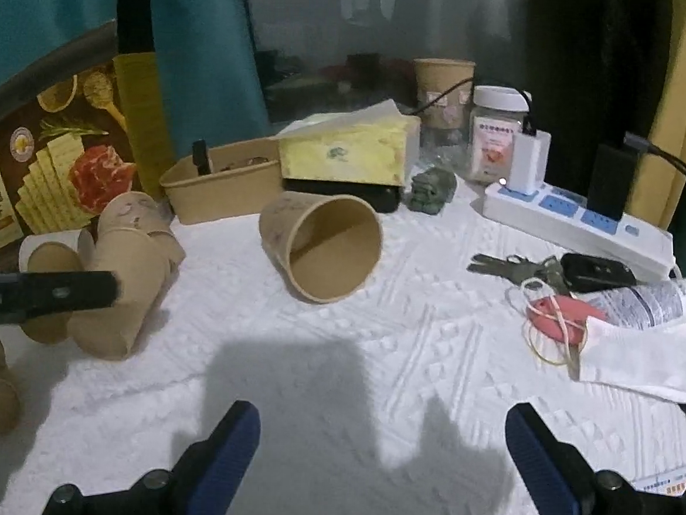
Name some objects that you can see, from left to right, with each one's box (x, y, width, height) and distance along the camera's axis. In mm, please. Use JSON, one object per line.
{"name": "brown paper cup", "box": [68, 229, 103, 131], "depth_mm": 220}
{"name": "brown paper cup", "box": [97, 191, 72, 47], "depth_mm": 267}
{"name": "brown paper cup", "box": [148, 231, 38, 39], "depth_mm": 272}
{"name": "brown cardboard tray", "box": [160, 138, 123, 87], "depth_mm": 333}
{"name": "brown paper cup", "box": [259, 191, 123, 112], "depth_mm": 270}
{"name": "yellow tissue box", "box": [277, 103, 143, 83], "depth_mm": 291}
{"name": "brown paper cup", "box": [414, 59, 61, 71], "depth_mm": 340}
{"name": "clear plastic jar", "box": [468, 86, 60, 98], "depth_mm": 325}
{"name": "white power strip", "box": [483, 184, 192, 98], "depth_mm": 279}
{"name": "white charger", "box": [506, 130, 45, 65], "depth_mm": 283}
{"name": "red oval key fob", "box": [528, 295, 79, 51], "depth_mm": 208}
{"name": "black car key", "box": [561, 253, 76, 40], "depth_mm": 237}

